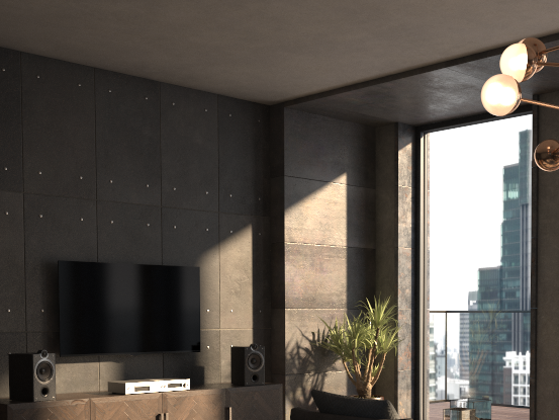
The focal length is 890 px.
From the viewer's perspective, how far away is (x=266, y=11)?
235 inches

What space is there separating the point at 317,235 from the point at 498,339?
195 cm

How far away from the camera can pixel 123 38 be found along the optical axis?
261 inches

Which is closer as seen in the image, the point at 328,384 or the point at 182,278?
the point at 182,278

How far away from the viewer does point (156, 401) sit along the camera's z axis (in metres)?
6.78

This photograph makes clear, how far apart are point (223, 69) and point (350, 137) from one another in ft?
6.34

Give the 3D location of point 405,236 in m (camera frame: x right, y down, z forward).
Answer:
(1.24, 0.25, 8.77)

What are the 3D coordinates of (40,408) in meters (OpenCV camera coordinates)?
(-1.64, 1.36, 6.19)

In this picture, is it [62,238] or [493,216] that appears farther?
[493,216]

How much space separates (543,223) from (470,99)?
1257 millimetres

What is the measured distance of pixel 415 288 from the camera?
8.79 metres

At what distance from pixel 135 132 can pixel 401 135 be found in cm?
268

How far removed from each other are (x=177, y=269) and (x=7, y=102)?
179 centimetres

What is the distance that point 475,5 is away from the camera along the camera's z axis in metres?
5.72

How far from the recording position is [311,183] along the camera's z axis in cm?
847

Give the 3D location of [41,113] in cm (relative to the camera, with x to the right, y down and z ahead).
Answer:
(-174, -68, 703)

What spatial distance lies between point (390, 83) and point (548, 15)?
5.83 ft

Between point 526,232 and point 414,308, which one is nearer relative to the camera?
point 526,232

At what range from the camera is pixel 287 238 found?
8215 mm

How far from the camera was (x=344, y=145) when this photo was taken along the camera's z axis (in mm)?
8784

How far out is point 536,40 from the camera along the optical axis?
494cm

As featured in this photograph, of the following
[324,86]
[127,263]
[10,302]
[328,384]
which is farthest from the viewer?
[328,384]

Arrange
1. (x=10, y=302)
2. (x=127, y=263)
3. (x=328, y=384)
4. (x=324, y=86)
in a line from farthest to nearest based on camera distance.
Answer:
(x=328, y=384) → (x=324, y=86) → (x=127, y=263) → (x=10, y=302)
